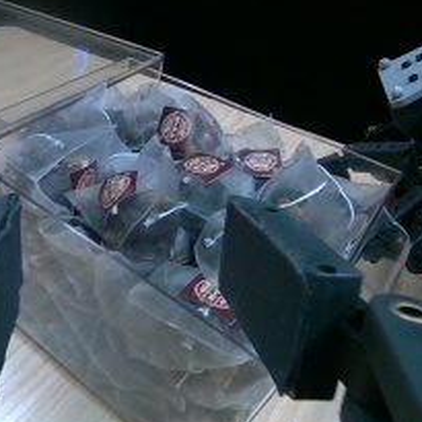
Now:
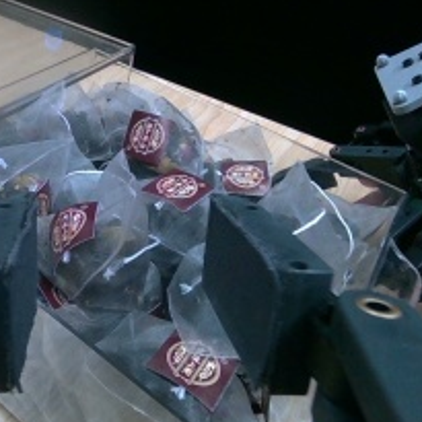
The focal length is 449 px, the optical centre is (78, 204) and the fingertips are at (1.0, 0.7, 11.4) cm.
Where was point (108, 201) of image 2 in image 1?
[144, 175]
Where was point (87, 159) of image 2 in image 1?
[125, 146]
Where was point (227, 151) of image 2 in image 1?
[245, 142]
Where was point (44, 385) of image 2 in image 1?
[90, 327]
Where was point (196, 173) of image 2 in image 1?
[218, 156]
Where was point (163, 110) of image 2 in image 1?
[189, 106]
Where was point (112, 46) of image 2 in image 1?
[143, 55]
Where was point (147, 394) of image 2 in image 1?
[181, 307]
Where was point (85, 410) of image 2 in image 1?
[127, 339]
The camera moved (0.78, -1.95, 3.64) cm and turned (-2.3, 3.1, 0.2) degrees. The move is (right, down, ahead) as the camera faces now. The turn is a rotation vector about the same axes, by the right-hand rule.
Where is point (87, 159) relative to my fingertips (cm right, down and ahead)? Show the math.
In image 1: (125, 146)
Lens distortion: small
With the camera's turn undone = (125, 146) rotated by (2.3, -3.1, -0.2) degrees = (101, 128)
Disparity in y = 128 - 159 = -31 px
Pixels from centre = 128 - 204 = -76 px
Depth = (focal length * move down - pixels from centre * move ahead) / disparity = (449 * (-1.95) - (-76) * 3.64) / (-31) = (-875.55 - (-276.64)) / (-31) = -598.91 / (-31) = 19.3 cm
Right of the camera = (x - centre x) * depth / focal length = (87 - 78) * 19.3 / 449 = 0.4 cm
Down from the camera = (y - centre y) * depth / focal length = (159 - 204) * 19.3 / 449 = -1.9 cm
Offset = (right, down, depth) - fingertips = (0.4, -1.9, 19.3) - (1.0, 0.7, 11.4) = (-0.6, -2.6, 7.9) cm
Between the fingers? no
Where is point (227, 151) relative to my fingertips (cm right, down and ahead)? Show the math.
In image 1: (245, 142)
Lens distortion: small
With the camera's turn undone = (245, 142) rotated by (2.3, -3.1, -0.2) degrees = (219, 124)
Disparity in y = 124 - 151 = -27 px
Pixels from centre = 124 - 204 = -80 px
Depth = (focal length * move down - pixels from centre * move ahead) / disparity = (449 * (-1.95) - (-80) * 3.64) / (-27) = (-875.55 - (-291.2)) / (-27) = -584.35 / (-27) = 21.6 cm
Right of the camera = (x - centre x) * depth / focal length = (227 - 78) * 21.6 / 449 = 7.2 cm
Down from the camera = (y - centre y) * depth / focal length = (151 - 204) * 21.6 / 449 = -2.5 cm
Offset = (right, down, depth) - fingertips = (7.2, -2.5, 21.6) - (1.0, 0.7, 11.4) = (6.2, -3.2, 10.2) cm
Between the fingers? no
